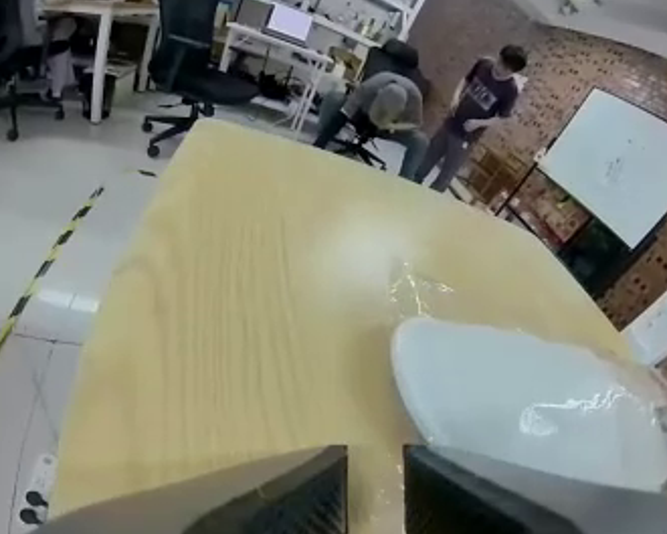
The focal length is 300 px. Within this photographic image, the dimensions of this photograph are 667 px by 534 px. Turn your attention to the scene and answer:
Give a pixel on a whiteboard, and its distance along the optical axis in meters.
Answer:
(625, 166), 1.549 meters

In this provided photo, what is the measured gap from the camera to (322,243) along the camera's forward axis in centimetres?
21.7

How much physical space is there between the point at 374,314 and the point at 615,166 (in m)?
2.559

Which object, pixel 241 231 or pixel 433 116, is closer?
pixel 241 231

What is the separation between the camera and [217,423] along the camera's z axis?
0.102 meters

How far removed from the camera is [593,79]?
7.188 ft

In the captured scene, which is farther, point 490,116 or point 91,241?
point 490,116

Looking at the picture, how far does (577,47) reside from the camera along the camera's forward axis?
2356 millimetres

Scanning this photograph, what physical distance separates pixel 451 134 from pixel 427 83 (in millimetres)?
3123

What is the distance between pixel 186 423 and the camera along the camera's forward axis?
0.097 meters

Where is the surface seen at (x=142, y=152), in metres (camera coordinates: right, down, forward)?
(-1.083, -0.656, 1.585)

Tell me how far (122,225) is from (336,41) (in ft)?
11.541

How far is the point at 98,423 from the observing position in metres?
0.084

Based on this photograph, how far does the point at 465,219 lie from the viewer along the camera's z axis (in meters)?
0.395

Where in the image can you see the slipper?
(534, 391)

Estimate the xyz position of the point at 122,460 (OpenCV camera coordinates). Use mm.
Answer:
(-71, 60, 79)

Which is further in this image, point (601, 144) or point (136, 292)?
point (601, 144)

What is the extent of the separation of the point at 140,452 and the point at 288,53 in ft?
10.075

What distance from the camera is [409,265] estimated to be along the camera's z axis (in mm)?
240
